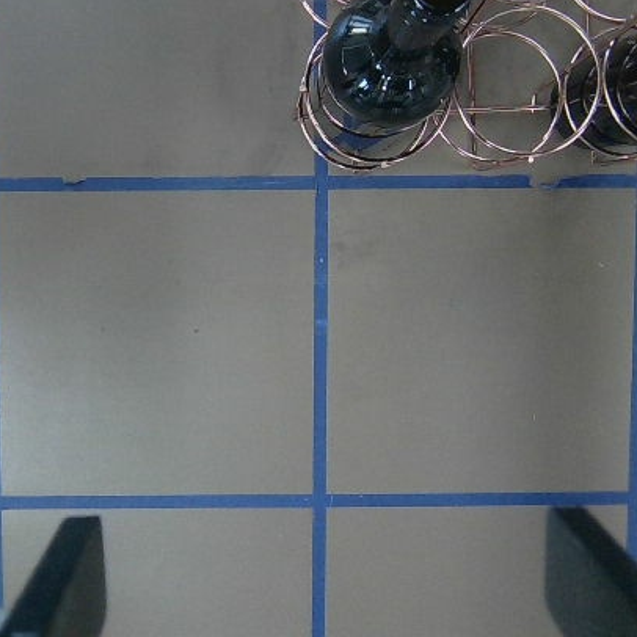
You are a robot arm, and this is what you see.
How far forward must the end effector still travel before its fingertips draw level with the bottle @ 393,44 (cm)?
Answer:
~19.4 centimeters
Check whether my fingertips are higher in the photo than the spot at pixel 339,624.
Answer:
yes
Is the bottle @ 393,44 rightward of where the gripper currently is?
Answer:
yes
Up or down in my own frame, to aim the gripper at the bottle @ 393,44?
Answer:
up
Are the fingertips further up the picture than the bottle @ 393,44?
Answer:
no
